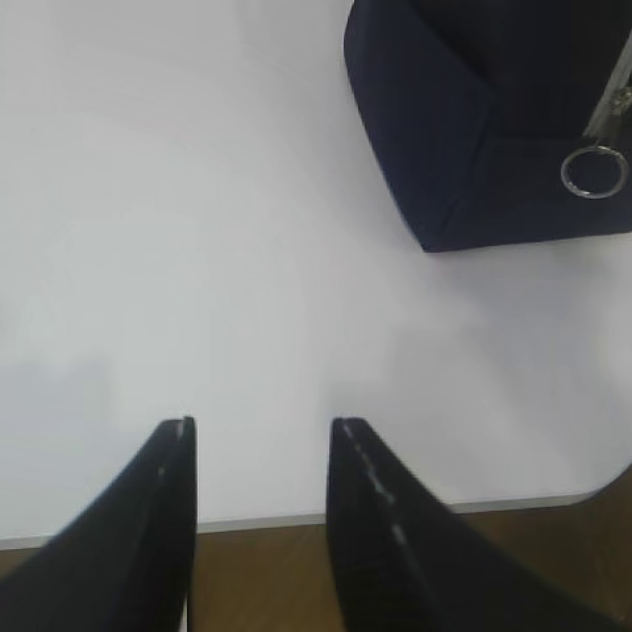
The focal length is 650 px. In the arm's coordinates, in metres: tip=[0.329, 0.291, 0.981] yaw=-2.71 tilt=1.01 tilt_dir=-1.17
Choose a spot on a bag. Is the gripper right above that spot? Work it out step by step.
Bag: pixel (516, 117)
Going straight down, the gripper lands: below the picture
Offset right in the picture ~ 0.131 m
Offset up in the picture ~ 0.217 m
Picture right, in the arm's axes = (cos(yaw), sin(yaw)) = (cos(-2.71), sin(-2.71)) = (-0.908, -0.418)
Picture up, in the arm's axes = (-sin(yaw), cos(yaw)) = (0.418, -0.908)
Move = offset right * picture right + offset up * picture up = 0.131 * (-0.908, -0.418) + 0.217 * (0.418, -0.908) = (-0.028, -0.252) m
Goal = tip + move = (0.329, 0.291) + (-0.028, -0.252) = (0.301, 0.039) m
Length of the move = sqrt((-0.028)**2 + (-0.252)**2) = 0.254 m
Lined up (within 0.02 m)? 0.254 >= 0.02, so no
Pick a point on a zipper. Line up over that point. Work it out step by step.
Zipper: pixel (622, 92)
Going straight down, the gripper lands: below the picture
Offset right in the picture ~ 0.176 m
Offset up in the picture ~ 0.220 m
Picture right, in the arm's axes = (cos(yaw), sin(yaw)) = (cos(-2.71), sin(-2.71)) = (-0.908, -0.418)
Picture up, in the arm's axes = (-sin(yaw), cos(yaw)) = (0.418, -0.908)
Move = offset right * picture right + offset up * picture up = 0.176 * (-0.908, -0.418) + 0.220 * (0.418, -0.908) = (-0.068, -0.273) m
Goal = tip + move = (0.329, 0.291) + (-0.068, -0.273) = (0.261, 0.018) m
Length of the move = sqrt((-0.068)**2 + (-0.273)**2) = 0.281 m
Already lined up (within 0.02 m)? 0.281 >= 0.02, so no
